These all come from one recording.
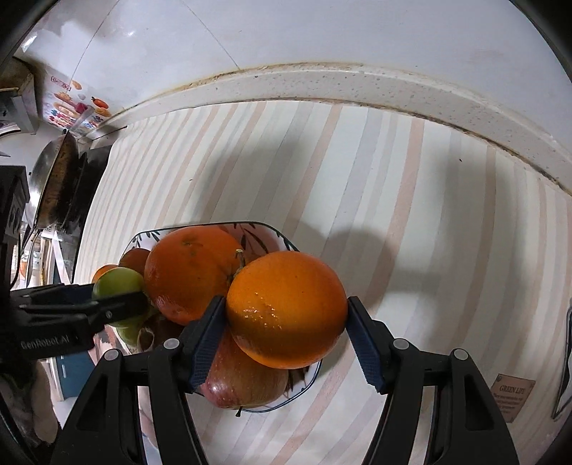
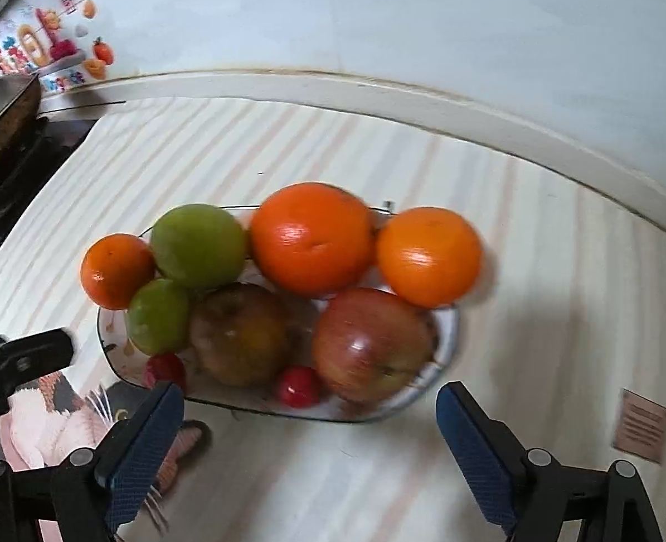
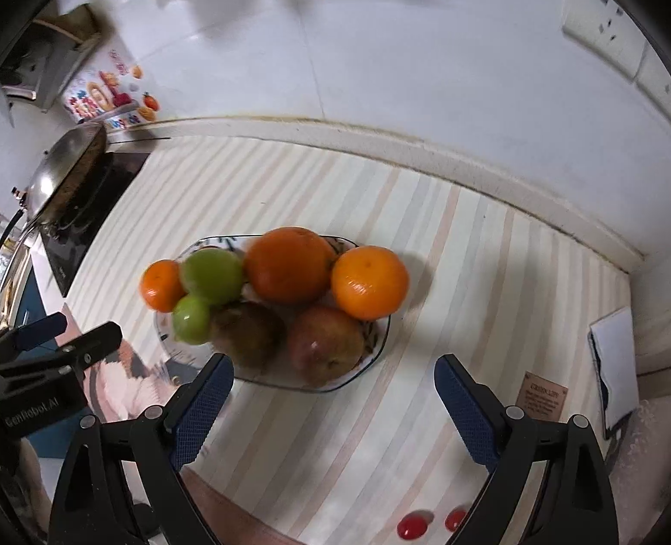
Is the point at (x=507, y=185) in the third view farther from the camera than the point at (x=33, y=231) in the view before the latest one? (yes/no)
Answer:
no
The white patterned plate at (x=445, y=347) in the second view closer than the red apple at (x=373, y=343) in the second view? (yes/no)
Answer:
no
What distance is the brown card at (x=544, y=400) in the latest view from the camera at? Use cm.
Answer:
~20.0 centimeters
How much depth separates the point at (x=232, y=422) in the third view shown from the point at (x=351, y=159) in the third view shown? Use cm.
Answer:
~12.5 centimeters
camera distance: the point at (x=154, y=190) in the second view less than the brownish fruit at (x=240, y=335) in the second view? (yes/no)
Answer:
no
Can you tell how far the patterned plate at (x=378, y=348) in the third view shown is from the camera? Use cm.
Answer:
~22.9 centimeters
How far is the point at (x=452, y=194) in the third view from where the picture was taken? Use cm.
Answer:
~31.8 centimeters
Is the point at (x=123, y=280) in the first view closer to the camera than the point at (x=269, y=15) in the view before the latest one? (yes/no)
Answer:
yes
